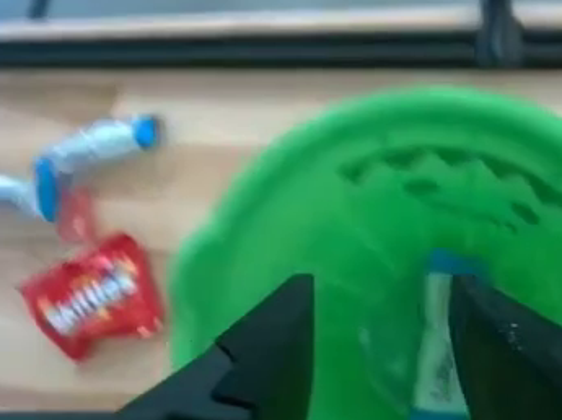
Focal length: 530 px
> Does the red candy packet near (93, 298) measure wider than 0.04 metres across?
yep
> Between the green plastic bucket and the red candy packet near (93, 298), which is nearer the lens?
the green plastic bucket
